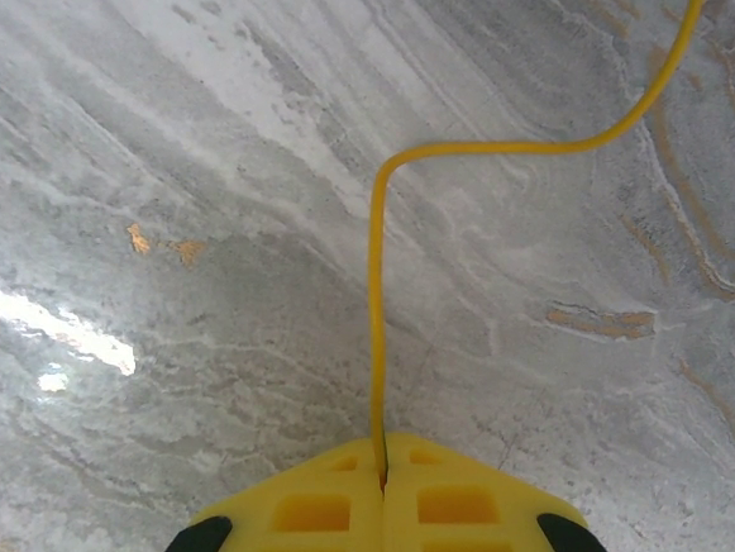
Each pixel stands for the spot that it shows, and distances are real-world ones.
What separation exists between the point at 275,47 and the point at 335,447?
6.9 centimetres

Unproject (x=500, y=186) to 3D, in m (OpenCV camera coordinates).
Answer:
(0.023, -0.016, 0.086)

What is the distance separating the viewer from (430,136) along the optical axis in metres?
0.082

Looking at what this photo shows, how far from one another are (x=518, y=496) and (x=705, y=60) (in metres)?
0.082

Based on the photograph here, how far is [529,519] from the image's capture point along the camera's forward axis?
0.203 feet

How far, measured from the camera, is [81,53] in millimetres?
71

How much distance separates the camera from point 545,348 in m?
0.095

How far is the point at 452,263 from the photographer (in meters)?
0.088

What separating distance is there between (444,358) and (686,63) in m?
0.069

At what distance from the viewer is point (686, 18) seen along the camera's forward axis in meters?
0.084

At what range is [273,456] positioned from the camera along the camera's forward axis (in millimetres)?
90

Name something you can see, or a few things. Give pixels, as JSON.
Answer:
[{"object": "yellow cable", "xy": [376, 286]}]

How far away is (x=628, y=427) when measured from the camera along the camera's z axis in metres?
0.102

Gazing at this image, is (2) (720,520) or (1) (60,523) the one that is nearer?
(1) (60,523)

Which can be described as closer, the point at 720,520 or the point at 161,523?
the point at 161,523

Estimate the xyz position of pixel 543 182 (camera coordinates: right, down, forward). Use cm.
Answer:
(3.1, -1.7, 8.7)

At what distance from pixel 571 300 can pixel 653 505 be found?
0.182ft
